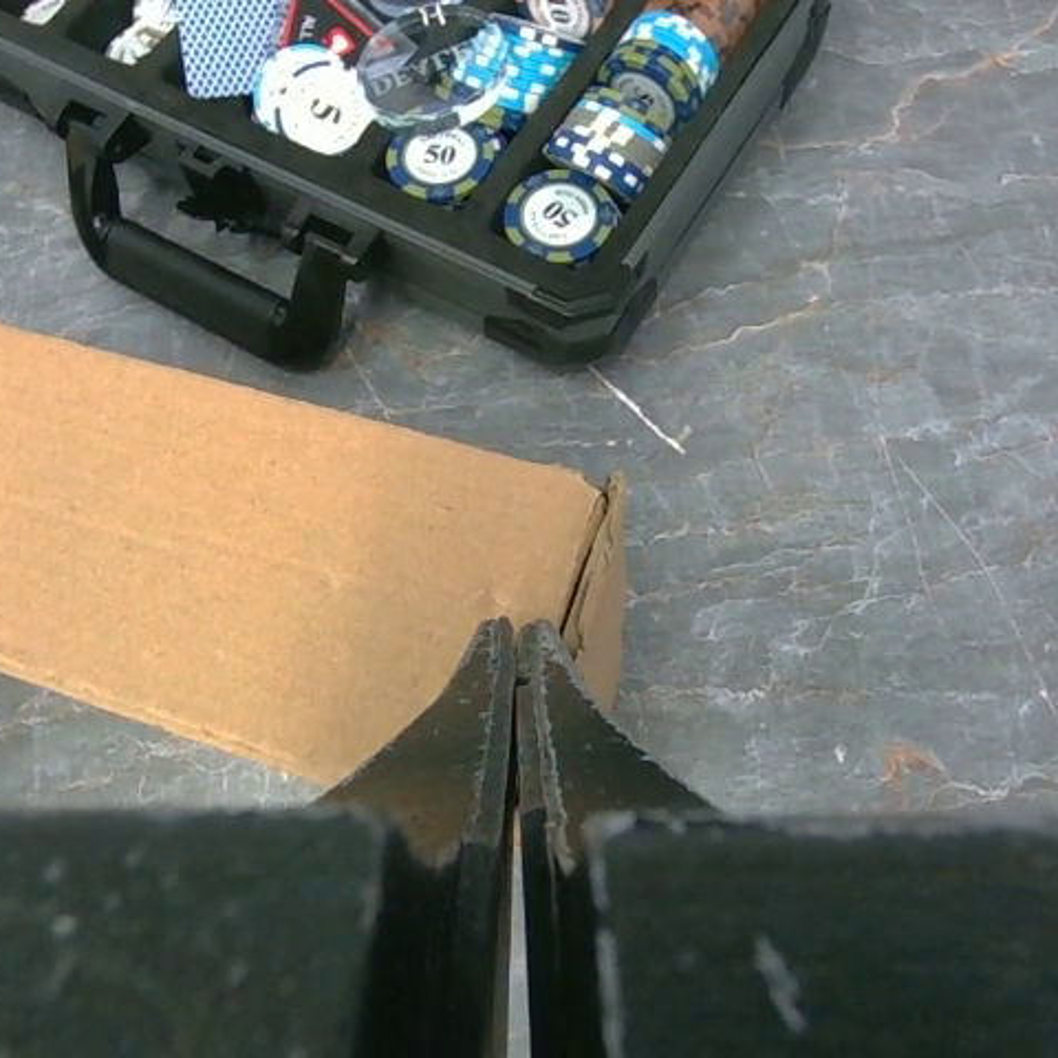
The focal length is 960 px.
Does the poker chip at (x=560, y=208) measure less than 2cm from side to side? Return a boolean.
False
I want to know how far the poker chip at (x=560, y=208) is from the black case at (x=314, y=199). (in cm)
9.0cm
